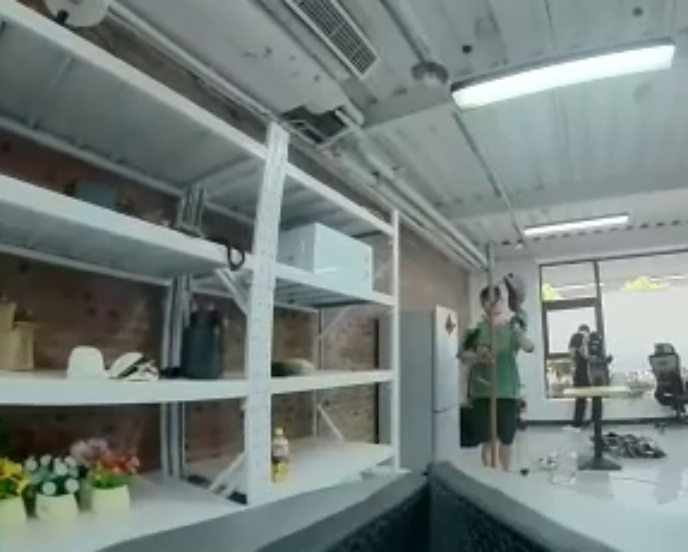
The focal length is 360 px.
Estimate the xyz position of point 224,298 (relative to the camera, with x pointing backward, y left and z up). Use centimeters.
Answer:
(-193.9, 63.7, -11.6)

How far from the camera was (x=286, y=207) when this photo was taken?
73.52 inches

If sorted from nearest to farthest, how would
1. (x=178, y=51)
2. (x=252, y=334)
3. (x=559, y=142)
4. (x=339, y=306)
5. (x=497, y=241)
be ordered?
(x=252, y=334) < (x=178, y=51) < (x=339, y=306) < (x=559, y=142) < (x=497, y=241)

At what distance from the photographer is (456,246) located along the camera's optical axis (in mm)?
4294

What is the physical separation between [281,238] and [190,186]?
489 millimetres

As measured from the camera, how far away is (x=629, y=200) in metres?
3.181

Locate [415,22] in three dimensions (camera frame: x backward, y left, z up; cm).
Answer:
(-157.9, -30.1, 125.1)

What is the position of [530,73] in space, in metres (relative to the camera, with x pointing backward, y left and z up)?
(-1.514, -0.872, 1.026)

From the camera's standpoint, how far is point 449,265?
4.845 m

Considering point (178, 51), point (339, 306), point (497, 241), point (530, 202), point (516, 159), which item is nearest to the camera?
point (178, 51)

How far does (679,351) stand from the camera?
12.467 ft

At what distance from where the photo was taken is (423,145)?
296.4cm

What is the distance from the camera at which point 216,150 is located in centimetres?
137.2

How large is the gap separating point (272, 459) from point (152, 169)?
1299 mm

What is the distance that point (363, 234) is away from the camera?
222.7cm

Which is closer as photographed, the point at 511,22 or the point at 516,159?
the point at 511,22

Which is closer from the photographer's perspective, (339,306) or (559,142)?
(339,306)

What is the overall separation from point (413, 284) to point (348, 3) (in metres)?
2.735

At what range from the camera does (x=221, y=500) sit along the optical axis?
1149 millimetres

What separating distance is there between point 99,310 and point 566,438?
4.749 m

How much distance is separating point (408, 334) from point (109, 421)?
2106 mm

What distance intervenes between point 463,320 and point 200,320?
458.6 centimetres

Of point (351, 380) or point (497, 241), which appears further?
point (497, 241)
